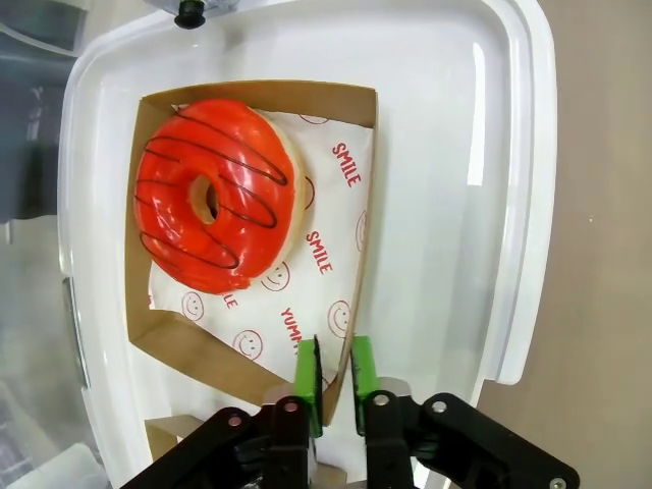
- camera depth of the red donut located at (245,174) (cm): 14
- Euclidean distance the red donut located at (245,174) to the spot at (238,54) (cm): 8
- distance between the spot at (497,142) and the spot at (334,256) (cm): 9
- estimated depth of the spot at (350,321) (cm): 16
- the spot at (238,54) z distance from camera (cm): 18
